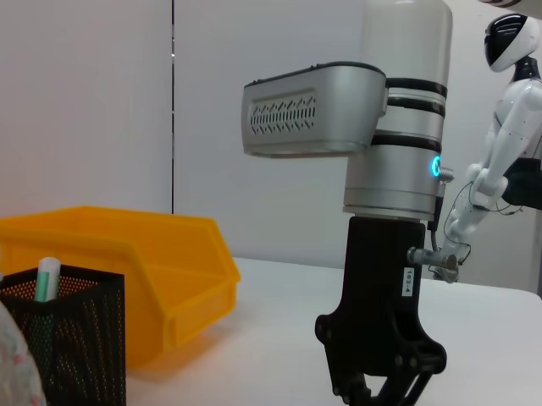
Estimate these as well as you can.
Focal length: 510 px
Let me know the depth of the point at (x=14, y=338). Report lengths in inches. Answer: 7.2 in.
Which lies at the greater depth: the point at (x=525, y=65) or the point at (x=221, y=370)? Answer: The point at (x=525, y=65).
How much distance separates the camera from the point at (x=65, y=317), in inches? Answer: 12.6 in.
Distance from camera to the point at (x=510, y=354): does it exceed 8.9 in? Answer: Yes.
How far into the scene is the point at (x=199, y=69), counting from the camera, in inches? Answer: 34.1 in.
If you measured straight from the point at (x=65, y=317) to the point at (x=525, y=65) with a ruler, what would you get, in inches? Answer: 75.7 in.
I'd like the distance from the camera to the point at (x=261, y=44). Report lengths in inches. Answer: 32.9 in.
